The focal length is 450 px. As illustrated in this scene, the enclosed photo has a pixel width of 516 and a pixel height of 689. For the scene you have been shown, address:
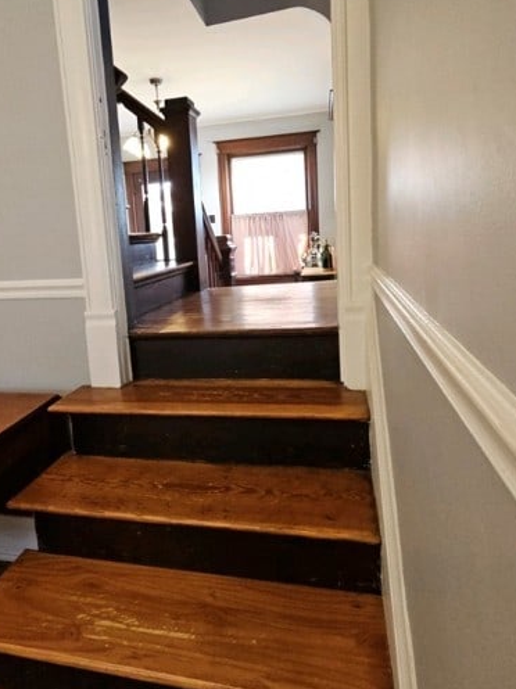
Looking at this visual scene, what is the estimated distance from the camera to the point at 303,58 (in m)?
3.71

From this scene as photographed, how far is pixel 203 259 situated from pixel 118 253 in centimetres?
131

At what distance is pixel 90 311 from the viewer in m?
1.67

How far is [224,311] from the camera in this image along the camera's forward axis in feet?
6.82

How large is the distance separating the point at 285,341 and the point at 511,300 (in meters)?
1.33

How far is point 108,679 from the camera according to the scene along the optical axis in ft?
3.56

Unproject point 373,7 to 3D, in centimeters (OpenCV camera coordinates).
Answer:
(29, -85, 106)

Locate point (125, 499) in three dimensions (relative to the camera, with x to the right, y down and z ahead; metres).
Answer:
(-0.38, 0.43, 1.32)

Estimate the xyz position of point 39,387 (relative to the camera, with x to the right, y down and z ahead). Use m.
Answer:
(-0.89, 0.17, 1.82)

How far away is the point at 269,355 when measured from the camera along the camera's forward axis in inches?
66.3

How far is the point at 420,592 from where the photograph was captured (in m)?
0.70

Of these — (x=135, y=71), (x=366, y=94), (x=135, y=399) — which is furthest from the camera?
(x=135, y=71)

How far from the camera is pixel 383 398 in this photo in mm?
1064

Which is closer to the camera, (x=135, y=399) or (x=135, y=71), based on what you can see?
(x=135, y=399)

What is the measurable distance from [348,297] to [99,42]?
126 cm

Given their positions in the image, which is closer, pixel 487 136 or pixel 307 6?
pixel 487 136

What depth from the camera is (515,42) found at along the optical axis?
301mm

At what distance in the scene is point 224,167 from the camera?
6468 millimetres

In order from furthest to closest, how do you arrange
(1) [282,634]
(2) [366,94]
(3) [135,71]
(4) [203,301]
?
(3) [135,71] > (4) [203,301] > (2) [366,94] > (1) [282,634]

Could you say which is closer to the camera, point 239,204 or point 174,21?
point 174,21

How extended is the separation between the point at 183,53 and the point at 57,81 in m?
2.22

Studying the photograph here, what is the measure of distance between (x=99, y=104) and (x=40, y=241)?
0.56m

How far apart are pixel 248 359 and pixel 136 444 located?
0.49 m
